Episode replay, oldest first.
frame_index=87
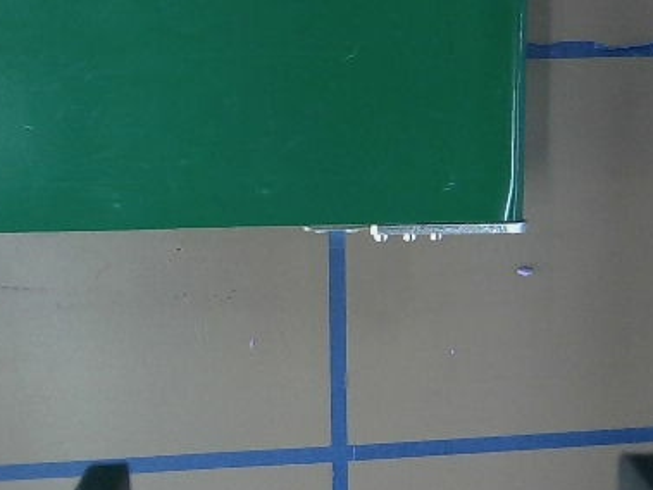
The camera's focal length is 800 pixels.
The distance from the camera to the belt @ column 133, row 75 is 376 mm.
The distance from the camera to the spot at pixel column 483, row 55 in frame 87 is 389 mm.
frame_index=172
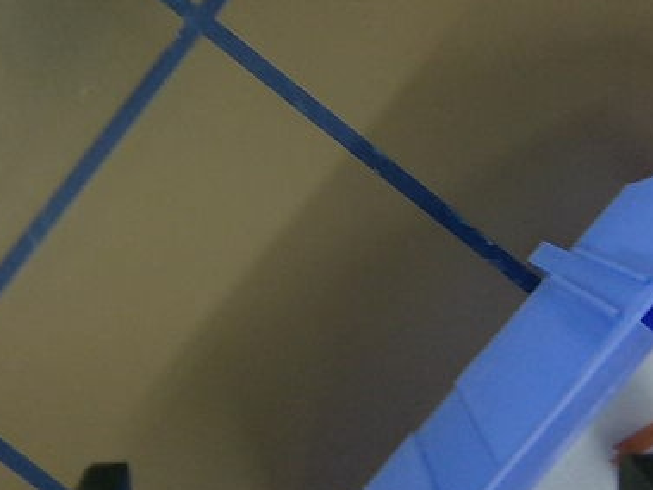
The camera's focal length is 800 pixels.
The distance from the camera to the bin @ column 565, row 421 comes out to 301 mm.
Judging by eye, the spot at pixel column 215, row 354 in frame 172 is 421 mm from the camera.
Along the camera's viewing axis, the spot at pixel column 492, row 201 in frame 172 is 412 mm out.
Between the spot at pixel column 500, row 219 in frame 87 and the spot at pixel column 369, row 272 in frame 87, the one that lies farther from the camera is the spot at pixel column 369, row 272 in frame 87.
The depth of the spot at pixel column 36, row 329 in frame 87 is 466 mm.
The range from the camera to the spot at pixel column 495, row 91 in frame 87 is 393 mm.
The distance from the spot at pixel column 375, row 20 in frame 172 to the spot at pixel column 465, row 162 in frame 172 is 87 mm.
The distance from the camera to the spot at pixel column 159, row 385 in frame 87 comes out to 480 mm.
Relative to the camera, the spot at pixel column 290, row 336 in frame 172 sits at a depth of 420 mm.
